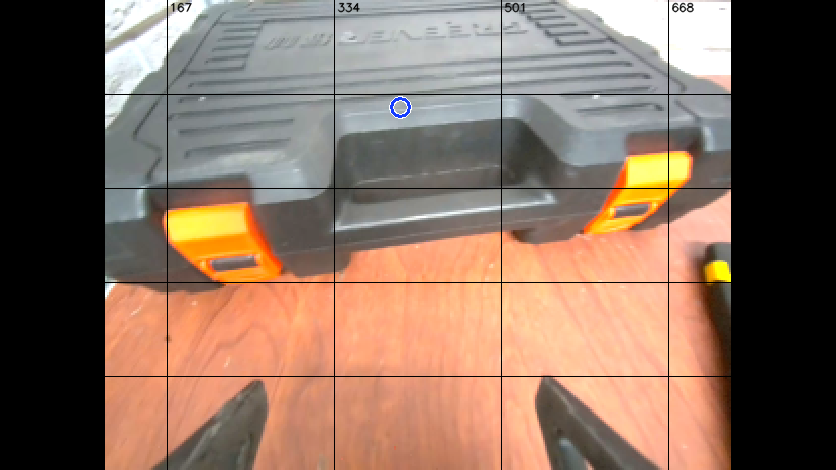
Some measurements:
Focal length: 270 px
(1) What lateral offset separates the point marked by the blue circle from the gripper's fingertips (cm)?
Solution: 0.2 cm to the left
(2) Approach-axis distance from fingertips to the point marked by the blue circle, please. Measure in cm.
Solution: 10.3 cm
